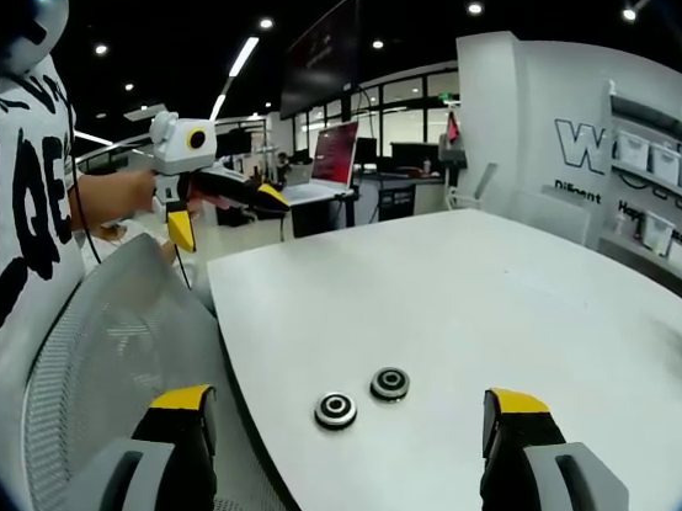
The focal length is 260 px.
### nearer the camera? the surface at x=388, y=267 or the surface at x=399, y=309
The surface at x=399, y=309

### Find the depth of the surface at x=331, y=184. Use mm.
About 871 mm

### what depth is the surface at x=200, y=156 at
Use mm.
About 269 mm

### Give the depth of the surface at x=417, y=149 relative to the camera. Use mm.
About 2715 mm

